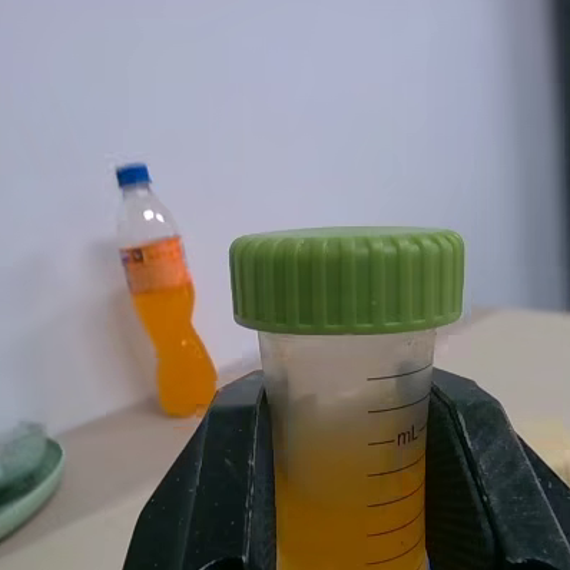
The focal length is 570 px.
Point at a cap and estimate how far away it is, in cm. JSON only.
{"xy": [321, 281], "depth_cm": 7.2}
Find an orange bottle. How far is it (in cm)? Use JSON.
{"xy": [162, 291], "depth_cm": 54.9}
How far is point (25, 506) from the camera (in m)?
0.418
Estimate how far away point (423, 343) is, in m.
0.079
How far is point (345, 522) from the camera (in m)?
0.083
